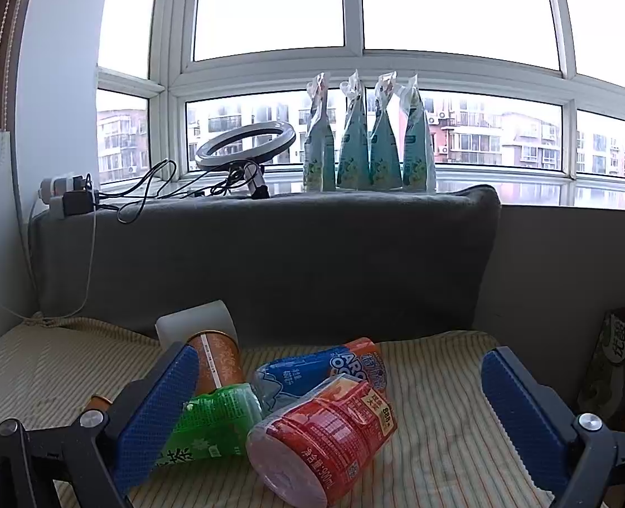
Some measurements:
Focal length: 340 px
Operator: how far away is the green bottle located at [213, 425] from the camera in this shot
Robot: Approximately 25.5 centimeters.
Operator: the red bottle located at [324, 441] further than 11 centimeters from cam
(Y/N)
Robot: Y
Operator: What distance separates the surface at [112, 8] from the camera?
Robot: Roughly 77.3 centimeters.
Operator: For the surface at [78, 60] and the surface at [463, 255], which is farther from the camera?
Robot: The surface at [78, 60] is further.
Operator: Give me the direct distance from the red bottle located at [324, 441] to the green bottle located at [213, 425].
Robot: Around 10.6 centimeters.
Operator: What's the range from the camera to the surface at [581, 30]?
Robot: Roughly 90.5 centimeters.
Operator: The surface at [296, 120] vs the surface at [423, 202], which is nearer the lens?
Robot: The surface at [423, 202] is closer to the camera.
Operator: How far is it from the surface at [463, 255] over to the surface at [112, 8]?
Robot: Just about 124.4 centimeters.
